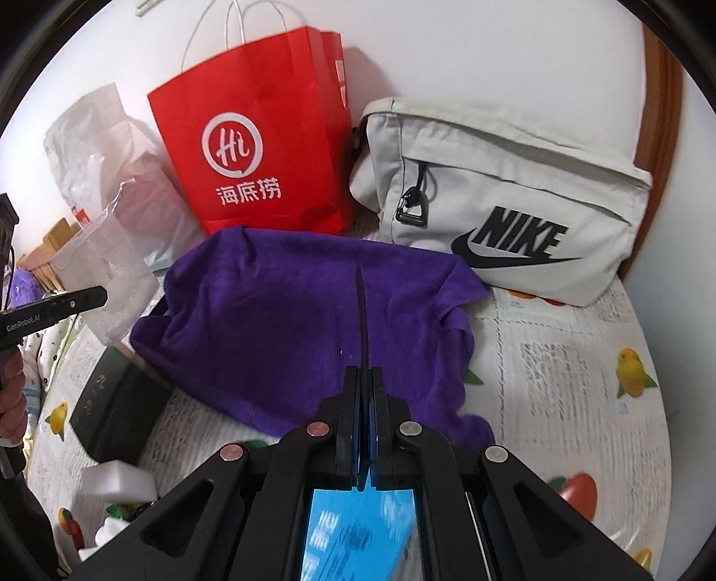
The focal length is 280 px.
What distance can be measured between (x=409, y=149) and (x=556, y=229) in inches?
6.25

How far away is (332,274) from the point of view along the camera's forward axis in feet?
1.017

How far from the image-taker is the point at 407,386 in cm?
21.5

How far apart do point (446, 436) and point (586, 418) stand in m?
0.151

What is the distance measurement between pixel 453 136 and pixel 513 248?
11.8 centimetres

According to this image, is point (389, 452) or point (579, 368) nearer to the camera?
point (389, 452)

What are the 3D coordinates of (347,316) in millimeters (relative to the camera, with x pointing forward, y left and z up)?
(270, 16, -12)

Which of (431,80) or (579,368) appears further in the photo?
(431,80)

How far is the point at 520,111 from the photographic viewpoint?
10.48 inches

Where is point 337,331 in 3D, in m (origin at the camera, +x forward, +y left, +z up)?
(0.259, 0.025, -0.026)

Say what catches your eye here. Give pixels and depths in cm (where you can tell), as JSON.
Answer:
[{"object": "fruit-print quilted cover", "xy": [559, 357], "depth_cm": 21.9}, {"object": "grey Nike bag", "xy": [505, 201], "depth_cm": 21.2}, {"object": "red paper bag", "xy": [259, 147], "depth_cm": 25.2}, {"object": "purple towel", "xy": [290, 322], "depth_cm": 27.1}, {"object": "mesh pouch", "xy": [105, 272]}, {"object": "dark box", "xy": [116, 411]}]

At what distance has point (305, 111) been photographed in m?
0.221

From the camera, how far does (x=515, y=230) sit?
222 mm

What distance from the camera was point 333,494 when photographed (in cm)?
12.1

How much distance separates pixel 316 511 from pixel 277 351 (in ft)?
0.524

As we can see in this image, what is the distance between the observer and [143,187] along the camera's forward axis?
0.900ft

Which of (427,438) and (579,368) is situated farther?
(579,368)

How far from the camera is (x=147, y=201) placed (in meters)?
0.285
